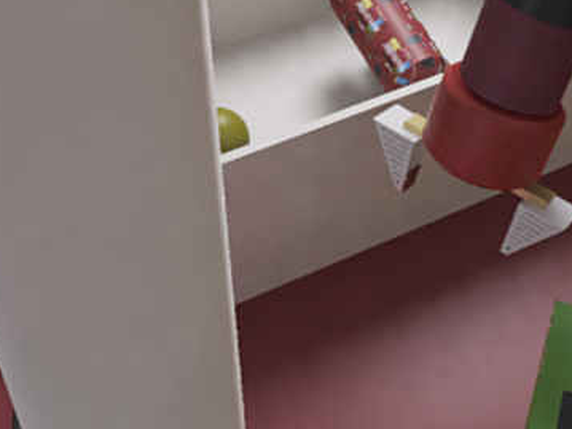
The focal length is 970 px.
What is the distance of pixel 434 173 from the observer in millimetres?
786

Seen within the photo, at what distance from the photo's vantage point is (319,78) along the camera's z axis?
0.954 meters

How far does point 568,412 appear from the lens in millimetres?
534

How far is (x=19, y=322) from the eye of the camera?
0.302 metres
